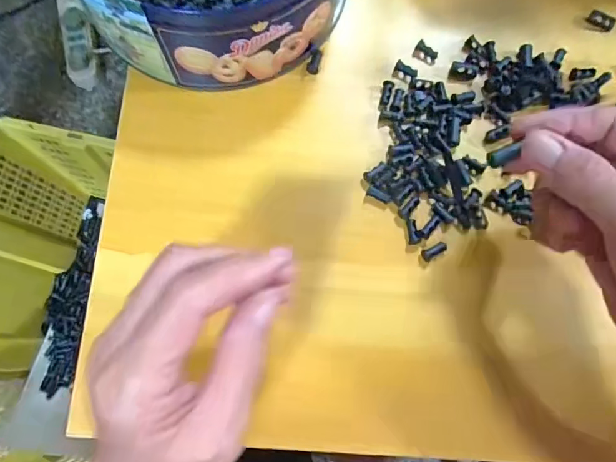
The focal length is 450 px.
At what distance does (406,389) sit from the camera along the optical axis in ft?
0.923

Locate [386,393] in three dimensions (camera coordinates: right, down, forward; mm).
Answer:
(50, 103, 281)

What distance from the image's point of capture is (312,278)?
0.286m

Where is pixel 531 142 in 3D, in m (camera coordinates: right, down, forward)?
(0.108, -0.043, 0.214)

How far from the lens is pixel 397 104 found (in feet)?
1.015

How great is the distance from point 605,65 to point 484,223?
15.0cm

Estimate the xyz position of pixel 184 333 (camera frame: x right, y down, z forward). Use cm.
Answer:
(-4.5, 3.8, 16.7)

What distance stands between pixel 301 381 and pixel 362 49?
0.227 metres

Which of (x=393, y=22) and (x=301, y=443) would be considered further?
(x=393, y=22)

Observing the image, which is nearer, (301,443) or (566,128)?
(566,128)

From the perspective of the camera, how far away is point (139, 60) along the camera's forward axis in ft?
0.973

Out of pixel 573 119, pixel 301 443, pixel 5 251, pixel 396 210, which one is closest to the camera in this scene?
pixel 573 119

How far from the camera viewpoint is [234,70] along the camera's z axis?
0.293 m

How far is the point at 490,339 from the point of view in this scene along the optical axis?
27.9cm

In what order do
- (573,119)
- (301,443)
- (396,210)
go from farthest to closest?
(396,210) → (301,443) → (573,119)

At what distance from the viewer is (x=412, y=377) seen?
282mm

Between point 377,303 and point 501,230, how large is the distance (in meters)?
0.094

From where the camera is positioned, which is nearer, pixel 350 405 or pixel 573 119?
pixel 573 119

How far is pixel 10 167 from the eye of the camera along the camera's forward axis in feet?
2.175

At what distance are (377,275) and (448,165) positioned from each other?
85 millimetres

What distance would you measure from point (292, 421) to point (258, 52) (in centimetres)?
22.6

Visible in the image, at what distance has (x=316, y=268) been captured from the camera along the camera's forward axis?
11.36 inches

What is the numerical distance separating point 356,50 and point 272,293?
0.667ft
